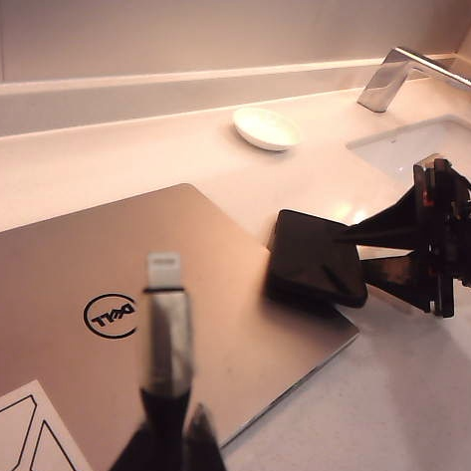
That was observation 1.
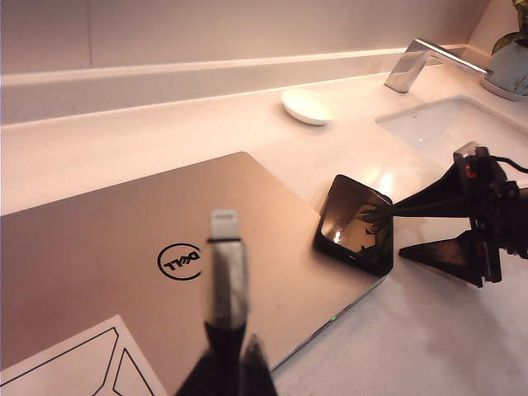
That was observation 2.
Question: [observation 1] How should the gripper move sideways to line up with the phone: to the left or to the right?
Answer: right

